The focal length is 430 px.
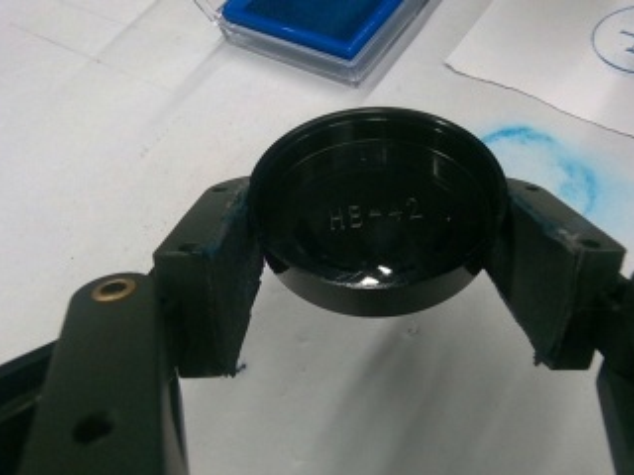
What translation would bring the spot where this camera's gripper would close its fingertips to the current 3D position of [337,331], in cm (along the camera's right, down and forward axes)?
(-0.6, 3.6, 3.6)

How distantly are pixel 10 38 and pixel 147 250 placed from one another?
0.22 meters

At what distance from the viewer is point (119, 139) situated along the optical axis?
218 mm

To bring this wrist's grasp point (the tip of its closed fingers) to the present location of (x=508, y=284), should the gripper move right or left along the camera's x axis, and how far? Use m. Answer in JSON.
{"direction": "right", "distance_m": 0.027}

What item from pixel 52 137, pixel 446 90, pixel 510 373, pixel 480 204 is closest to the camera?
pixel 480 204

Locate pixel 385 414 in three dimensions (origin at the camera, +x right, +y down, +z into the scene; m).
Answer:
(0.021, 0.053, 0.127)

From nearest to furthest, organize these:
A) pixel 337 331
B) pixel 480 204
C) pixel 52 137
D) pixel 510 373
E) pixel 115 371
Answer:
1. pixel 115 371
2. pixel 480 204
3. pixel 510 373
4. pixel 337 331
5. pixel 52 137

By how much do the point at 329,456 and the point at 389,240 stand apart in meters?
0.07

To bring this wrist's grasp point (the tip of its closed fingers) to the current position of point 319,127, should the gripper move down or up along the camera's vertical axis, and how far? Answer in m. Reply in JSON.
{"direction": "up", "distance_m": 0.020}

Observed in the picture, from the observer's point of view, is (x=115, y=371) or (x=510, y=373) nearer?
(x=115, y=371)

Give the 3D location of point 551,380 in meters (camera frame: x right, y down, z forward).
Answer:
(0.068, 0.042, 0.119)

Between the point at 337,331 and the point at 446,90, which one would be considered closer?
the point at 337,331

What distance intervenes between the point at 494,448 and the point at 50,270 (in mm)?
183

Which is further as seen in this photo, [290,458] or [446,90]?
[446,90]

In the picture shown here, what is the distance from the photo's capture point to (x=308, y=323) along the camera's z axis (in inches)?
5.81

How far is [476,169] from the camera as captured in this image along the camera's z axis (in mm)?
89

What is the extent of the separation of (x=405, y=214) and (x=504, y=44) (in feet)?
0.45

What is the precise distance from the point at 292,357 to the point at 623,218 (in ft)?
0.39

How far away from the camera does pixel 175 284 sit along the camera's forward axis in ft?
0.24

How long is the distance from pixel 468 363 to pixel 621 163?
0.296ft

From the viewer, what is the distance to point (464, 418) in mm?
121

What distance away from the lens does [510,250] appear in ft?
0.28

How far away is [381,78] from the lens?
192 mm

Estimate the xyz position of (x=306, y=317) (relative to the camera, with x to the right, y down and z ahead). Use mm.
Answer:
(-3, 28, 149)

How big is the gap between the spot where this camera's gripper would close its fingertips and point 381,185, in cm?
1.4

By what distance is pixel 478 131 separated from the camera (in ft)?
0.54

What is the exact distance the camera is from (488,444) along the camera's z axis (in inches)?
4.58
